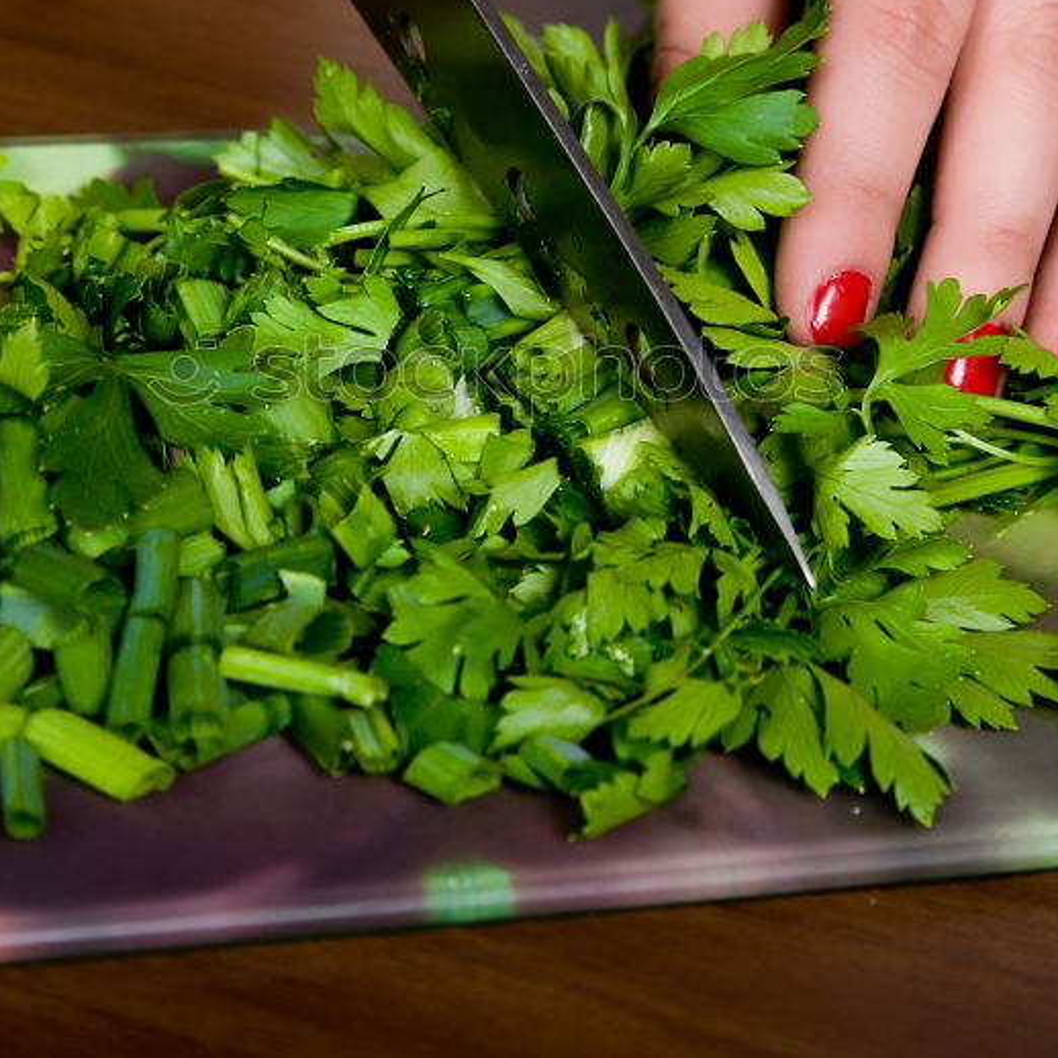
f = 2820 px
Operator: Depth to the chopped green onion located at x=303, y=677, please.
Robot: 333 millimeters from the camera.
Operator: Depth to the green leaf located at x=883, y=750, please.
Robot: 333 millimeters from the camera.
Operator: Depth to the surface at x=758, y=346, please.
Robot: 375 millimeters from the camera.
Operator: Depth to the surface at x=848, y=442, please.
Robot: 361 millimeters from the camera.
